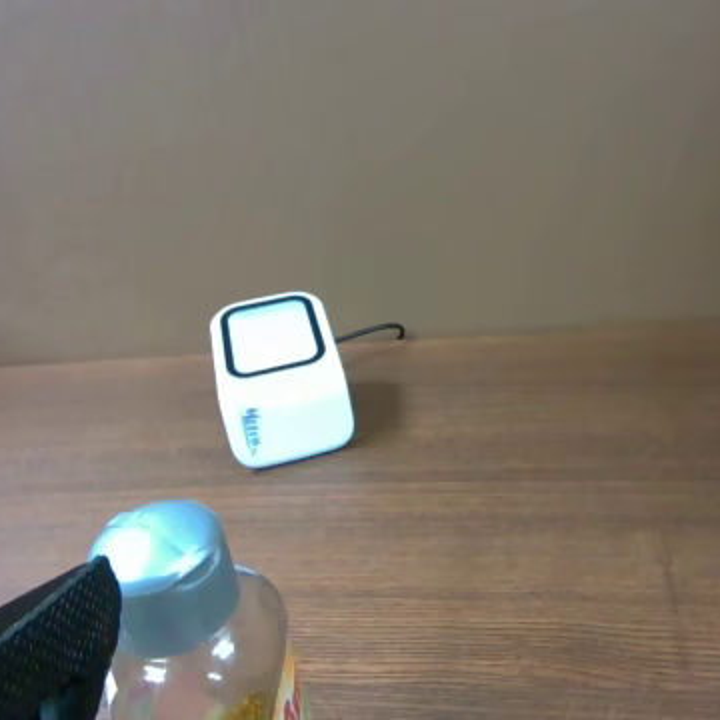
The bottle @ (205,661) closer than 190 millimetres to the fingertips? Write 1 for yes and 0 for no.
1
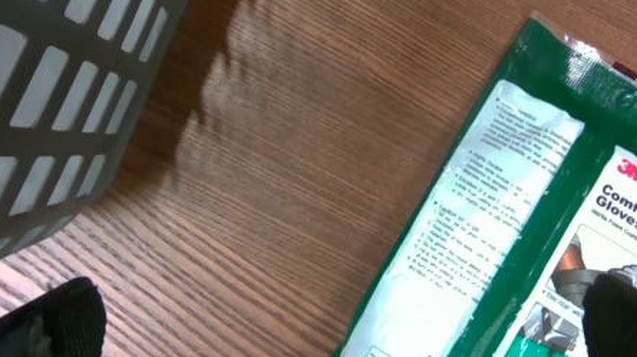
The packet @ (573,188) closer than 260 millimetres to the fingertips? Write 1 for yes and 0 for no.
1
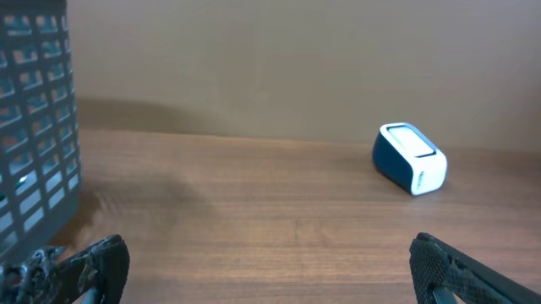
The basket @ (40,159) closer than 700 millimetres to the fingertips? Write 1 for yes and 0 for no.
1
